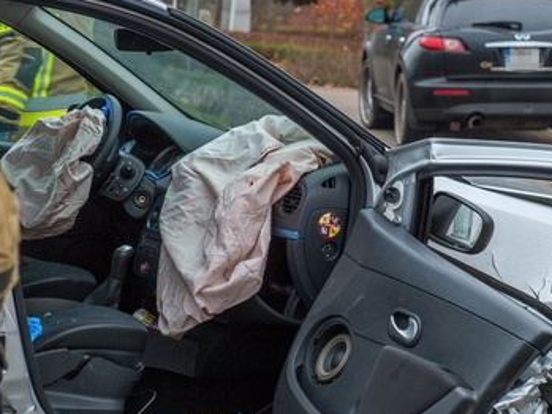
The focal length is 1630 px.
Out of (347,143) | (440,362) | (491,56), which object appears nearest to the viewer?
(440,362)

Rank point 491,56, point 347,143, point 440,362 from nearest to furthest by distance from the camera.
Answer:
point 440,362 < point 347,143 < point 491,56

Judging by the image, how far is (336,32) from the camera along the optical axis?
3693cm

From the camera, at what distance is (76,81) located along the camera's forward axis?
18.7 feet

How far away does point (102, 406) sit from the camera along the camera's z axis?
4.90m

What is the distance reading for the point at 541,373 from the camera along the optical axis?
3987 millimetres

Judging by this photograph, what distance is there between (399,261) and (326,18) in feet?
115

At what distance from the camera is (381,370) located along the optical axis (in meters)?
4.15

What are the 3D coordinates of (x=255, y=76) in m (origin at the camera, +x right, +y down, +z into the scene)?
(-0.06, -0.38, 4.70)

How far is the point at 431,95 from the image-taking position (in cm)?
1615

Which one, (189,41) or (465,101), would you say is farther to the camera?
(465,101)

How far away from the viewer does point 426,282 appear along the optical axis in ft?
13.7

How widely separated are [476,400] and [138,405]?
1465 mm

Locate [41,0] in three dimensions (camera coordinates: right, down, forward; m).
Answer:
(-0.65, -0.57, 4.50)

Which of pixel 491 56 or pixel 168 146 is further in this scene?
pixel 491 56

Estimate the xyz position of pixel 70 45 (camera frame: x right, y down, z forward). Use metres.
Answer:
(-0.71, -0.56, 5.67)

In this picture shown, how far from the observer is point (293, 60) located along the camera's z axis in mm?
29334

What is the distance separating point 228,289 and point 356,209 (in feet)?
1.45

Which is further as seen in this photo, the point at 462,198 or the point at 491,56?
the point at 491,56

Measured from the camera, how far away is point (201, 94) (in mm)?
5422

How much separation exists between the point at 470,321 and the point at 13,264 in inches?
73.3

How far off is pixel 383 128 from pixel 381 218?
15.3 m

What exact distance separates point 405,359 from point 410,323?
0.12 metres
